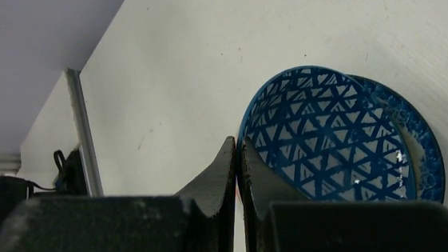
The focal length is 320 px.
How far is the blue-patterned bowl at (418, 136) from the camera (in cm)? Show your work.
Actual span ≈ 8.5 cm
Edges: (380, 83), (443, 199)
Span in pixels = sqrt((443 - 380)^2 + (199 - 83)^2) = 132 px
Distance = focal length * actual span / span in pixels = 320 * 8.5 / 132 = 20.6 cm
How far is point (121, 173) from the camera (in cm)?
45.6
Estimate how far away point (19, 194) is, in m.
0.433
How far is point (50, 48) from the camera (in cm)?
60.2
